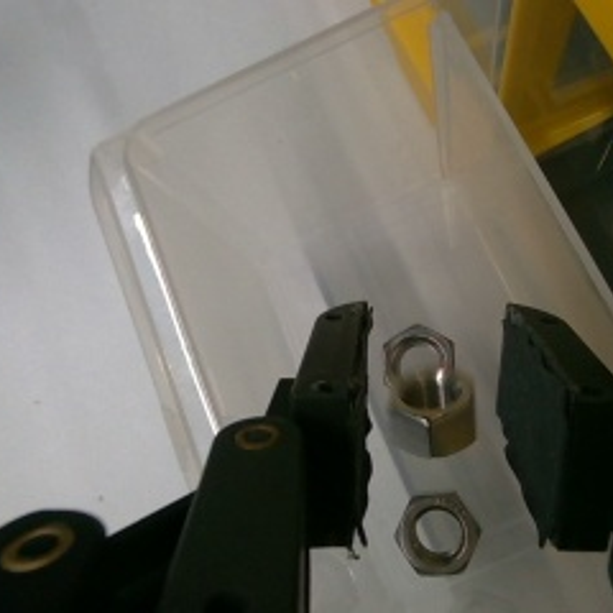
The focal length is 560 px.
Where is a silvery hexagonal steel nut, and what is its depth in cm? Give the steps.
Position in the image: (430, 563)
Opposite edges: (438, 494), (438, 573)
Span in the image = 573 − 494 = 79 px
Physical span ≈ 2.0 cm
Depth = focal length × physical span / span in the image = 560 × 2.0 / 79 = 14.2 cm
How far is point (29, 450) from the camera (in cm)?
20.4
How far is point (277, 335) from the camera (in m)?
0.202
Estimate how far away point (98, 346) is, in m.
0.210
